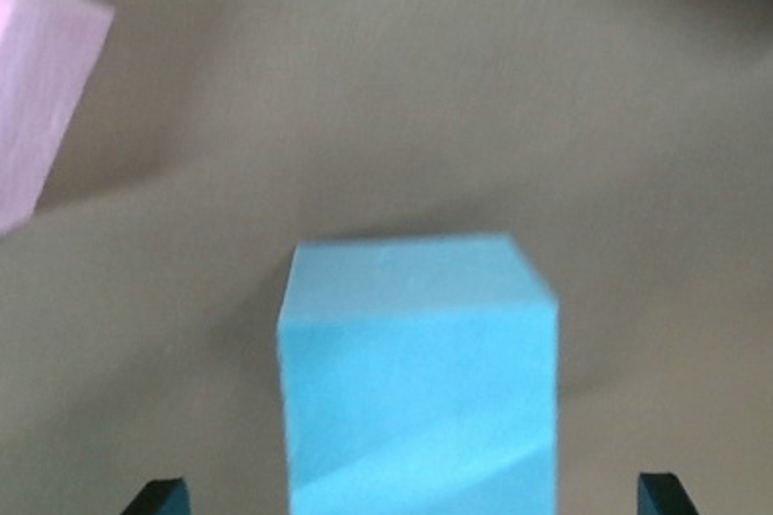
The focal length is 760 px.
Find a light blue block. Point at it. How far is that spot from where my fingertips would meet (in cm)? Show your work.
Where the fingertips would meet: pixel (414, 486), depth ~ 16.4 cm
Light blue block: pixel (413, 343), depth ~ 16.2 cm
Ahead = object depth - fingertip depth = 16.2 - 16.4 = -0.2 cm
Right of the fingertips ~ 0.0 cm
Down from the fingertips ~ -3.1 cm
Straight-line distance = sqrt(ahead**2 + right**2 + down**2) = sqrt((-0.2)**2 + 0.0**2 + (-3.1)**2) = 3.1 cm
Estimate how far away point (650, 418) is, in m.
0.24
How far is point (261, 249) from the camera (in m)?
0.21
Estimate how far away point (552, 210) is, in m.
0.22
